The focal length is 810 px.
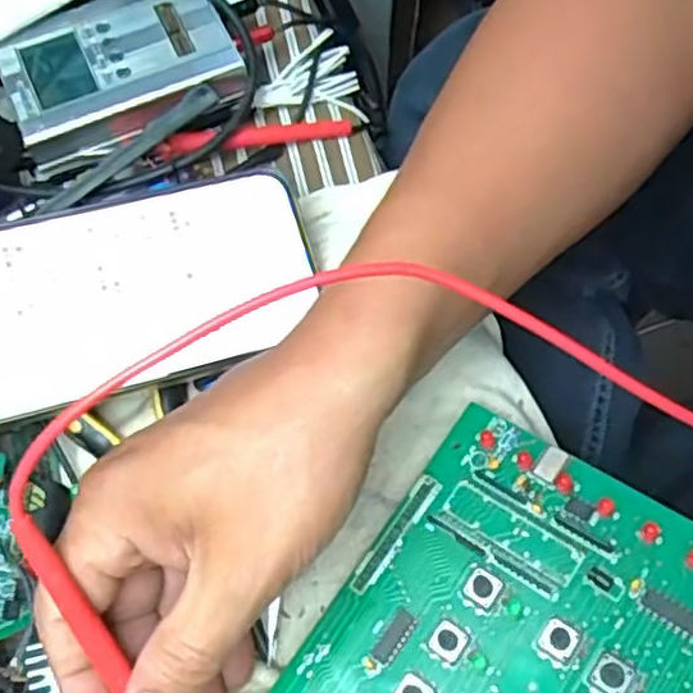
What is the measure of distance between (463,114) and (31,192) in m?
0.199

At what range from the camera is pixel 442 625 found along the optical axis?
28.2 centimetres

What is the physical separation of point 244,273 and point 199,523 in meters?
0.123

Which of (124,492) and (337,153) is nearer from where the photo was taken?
(124,492)

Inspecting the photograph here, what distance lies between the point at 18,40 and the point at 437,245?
0.228 m

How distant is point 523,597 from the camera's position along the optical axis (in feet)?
0.929

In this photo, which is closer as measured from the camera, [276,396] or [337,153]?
[276,396]

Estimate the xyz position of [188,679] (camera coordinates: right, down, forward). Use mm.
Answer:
(-48, 101, 243)

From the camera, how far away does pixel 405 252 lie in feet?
0.879

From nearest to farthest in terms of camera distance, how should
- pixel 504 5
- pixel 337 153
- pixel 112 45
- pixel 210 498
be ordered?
1. pixel 210 498
2. pixel 504 5
3. pixel 112 45
4. pixel 337 153

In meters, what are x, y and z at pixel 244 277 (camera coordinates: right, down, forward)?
(-0.042, -0.028, 0.328)

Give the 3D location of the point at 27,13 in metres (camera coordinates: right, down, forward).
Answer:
(-0.146, -0.152, 0.366)

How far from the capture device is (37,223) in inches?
12.36

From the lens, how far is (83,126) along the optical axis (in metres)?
0.353

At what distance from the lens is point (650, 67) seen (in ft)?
0.992

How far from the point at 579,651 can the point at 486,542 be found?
4.7cm

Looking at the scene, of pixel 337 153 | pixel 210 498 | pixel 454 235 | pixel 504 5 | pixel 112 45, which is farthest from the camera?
pixel 337 153

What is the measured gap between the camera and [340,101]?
0.399 m

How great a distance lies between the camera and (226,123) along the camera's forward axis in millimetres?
372

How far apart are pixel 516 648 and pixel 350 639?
5.8 centimetres

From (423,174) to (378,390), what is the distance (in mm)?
84

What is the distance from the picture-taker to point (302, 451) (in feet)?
0.792

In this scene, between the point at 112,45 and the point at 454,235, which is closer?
the point at 454,235
